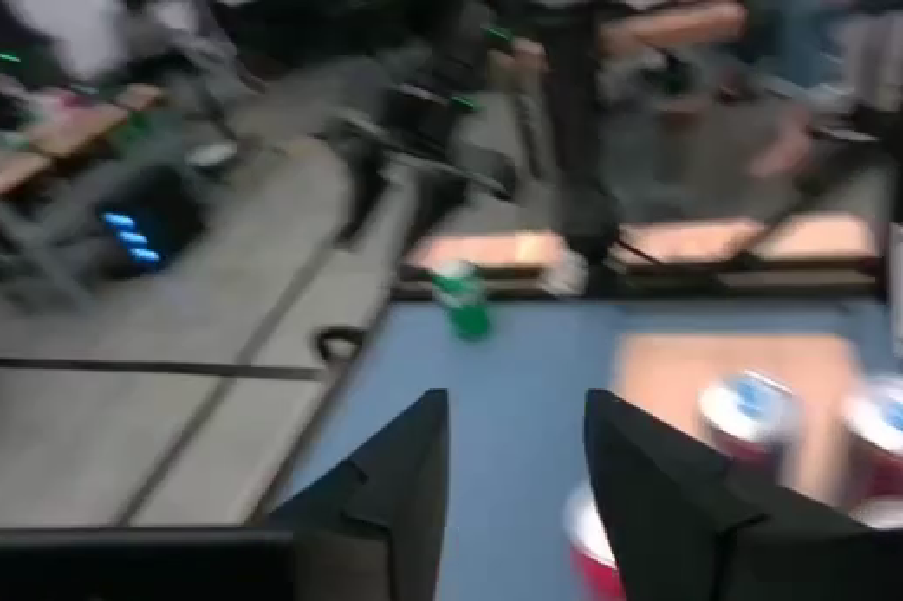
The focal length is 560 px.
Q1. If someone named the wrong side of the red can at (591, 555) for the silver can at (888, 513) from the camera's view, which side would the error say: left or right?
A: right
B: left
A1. B

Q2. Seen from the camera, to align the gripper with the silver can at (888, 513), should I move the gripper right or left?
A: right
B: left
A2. A

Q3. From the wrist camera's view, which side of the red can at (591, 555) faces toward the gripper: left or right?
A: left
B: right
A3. A

